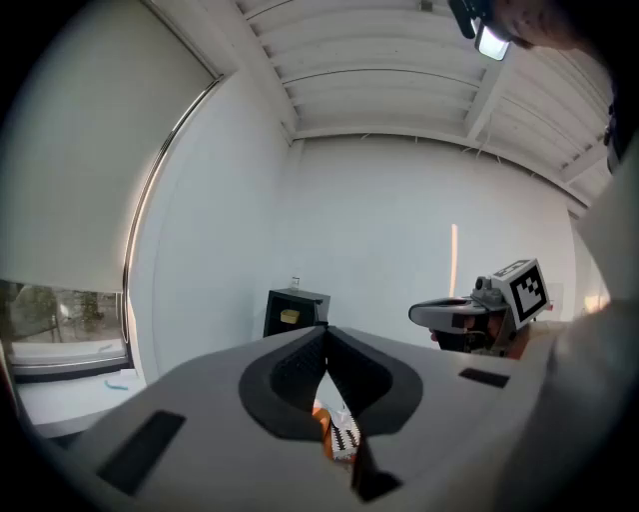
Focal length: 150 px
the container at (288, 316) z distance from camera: 937 millimetres
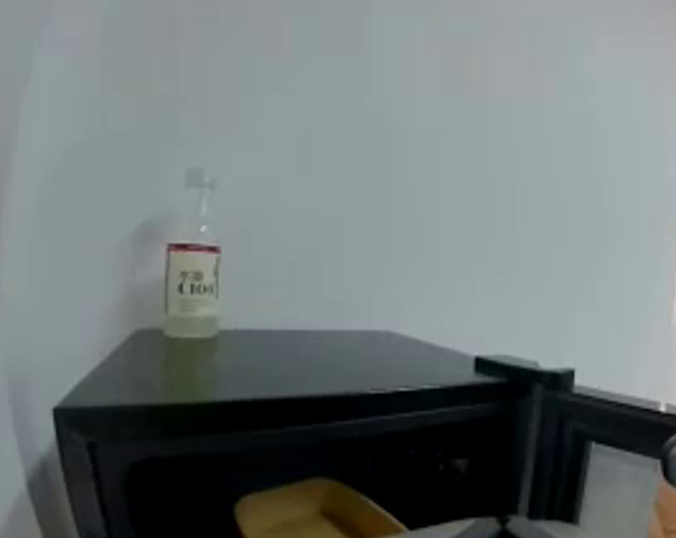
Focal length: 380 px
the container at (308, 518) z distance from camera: 359 millimetres
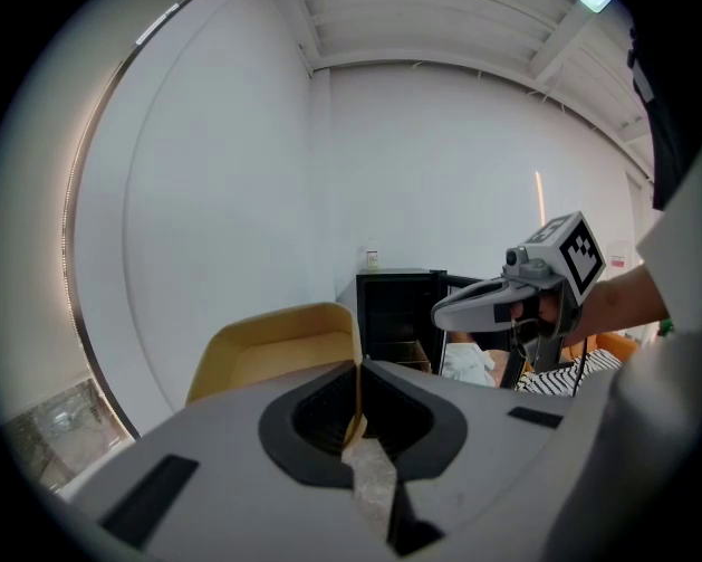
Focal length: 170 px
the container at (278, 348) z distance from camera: 155 millimetres
